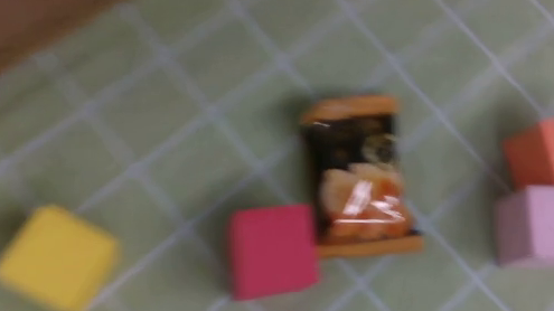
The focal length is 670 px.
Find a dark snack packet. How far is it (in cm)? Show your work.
Pixel: (364, 217)
Edges: (350, 98), (372, 254)
Size in the image = sqrt((372 - 350)^2 + (254 - 98)^2) = 158 px
Actual size ≈ 8.1 cm
Depth = focal length * actual size / size in the image = 670 * 8.1 / 158 = 34.3 cm
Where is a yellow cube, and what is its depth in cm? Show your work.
Pixel: (58, 262)
Edges: (36, 300), (80, 219)
Size in the image = sqrt((80 - 36)^2 + (300 - 219)^2) = 92 px
Actual size ≈ 3.9 cm
Depth = focal length * actual size / size in the image = 670 * 3.9 / 92 = 28.4 cm
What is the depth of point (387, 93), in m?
0.393
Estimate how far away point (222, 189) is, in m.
0.352
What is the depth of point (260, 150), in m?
0.361
